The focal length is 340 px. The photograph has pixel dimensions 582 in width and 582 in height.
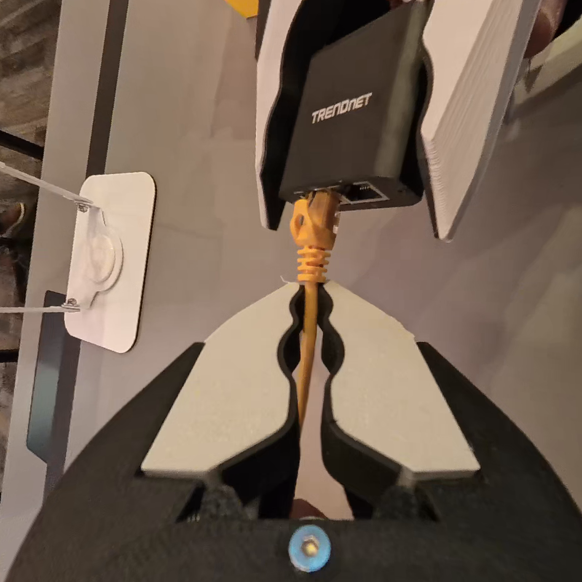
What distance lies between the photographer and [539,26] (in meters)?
0.095

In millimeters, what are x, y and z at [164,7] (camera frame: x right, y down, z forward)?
(-153, -346, 451)

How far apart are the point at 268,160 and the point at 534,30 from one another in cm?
9.0

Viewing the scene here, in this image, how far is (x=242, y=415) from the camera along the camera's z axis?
0.238ft

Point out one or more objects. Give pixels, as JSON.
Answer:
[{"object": "orange ethernet cord", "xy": [309, 328]}, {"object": "clear stand", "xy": [109, 258]}]

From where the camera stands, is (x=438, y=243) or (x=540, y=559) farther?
(x=438, y=243)

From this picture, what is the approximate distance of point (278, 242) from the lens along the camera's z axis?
325mm

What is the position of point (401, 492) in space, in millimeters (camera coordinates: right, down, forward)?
(19, 35, 56)

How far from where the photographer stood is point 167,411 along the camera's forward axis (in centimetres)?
7.5

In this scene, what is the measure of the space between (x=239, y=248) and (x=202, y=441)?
0.965ft

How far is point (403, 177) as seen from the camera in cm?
9.6

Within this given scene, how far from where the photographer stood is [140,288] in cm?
42.6

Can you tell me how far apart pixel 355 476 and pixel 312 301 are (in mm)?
63

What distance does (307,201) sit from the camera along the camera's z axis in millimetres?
119

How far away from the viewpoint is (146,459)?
0.065 m

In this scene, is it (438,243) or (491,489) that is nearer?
(491,489)

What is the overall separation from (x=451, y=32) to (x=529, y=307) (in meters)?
0.186
